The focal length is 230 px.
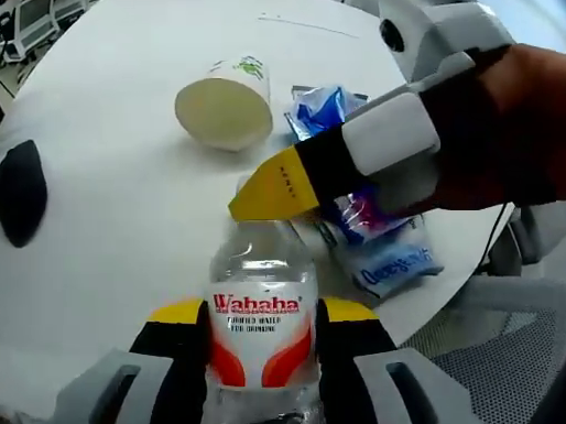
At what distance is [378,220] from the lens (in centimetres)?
16.9

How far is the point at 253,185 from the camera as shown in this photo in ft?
0.334

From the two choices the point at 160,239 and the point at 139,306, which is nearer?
the point at 139,306

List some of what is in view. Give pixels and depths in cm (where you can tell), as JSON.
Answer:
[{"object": "clear Wahaha water bottle", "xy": [259, 268]}, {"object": "paper cup", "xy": [224, 111], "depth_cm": 15.0}, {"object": "black mouse", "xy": [18, 191]}, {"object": "white table", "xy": [124, 69], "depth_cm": 19.9}]

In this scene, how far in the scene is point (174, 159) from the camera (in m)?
0.168

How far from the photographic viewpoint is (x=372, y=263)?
0.528 ft

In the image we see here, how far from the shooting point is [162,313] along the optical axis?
3.31 inches

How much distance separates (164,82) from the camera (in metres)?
0.204

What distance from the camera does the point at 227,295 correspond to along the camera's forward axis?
9.1 cm

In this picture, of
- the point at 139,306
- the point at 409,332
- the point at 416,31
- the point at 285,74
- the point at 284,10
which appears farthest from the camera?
the point at 284,10

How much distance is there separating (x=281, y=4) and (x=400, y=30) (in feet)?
2.029

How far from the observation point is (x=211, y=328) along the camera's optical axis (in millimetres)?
89

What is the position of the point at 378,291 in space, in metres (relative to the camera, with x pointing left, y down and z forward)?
(-0.063, 0.052, 0.138)

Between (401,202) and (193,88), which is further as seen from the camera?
(193,88)

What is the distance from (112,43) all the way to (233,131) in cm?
31.4

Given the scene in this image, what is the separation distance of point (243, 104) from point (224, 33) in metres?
0.272

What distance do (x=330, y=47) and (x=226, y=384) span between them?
0.501m

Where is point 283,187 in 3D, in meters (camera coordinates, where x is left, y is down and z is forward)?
(0.000, -0.010, 0.095)
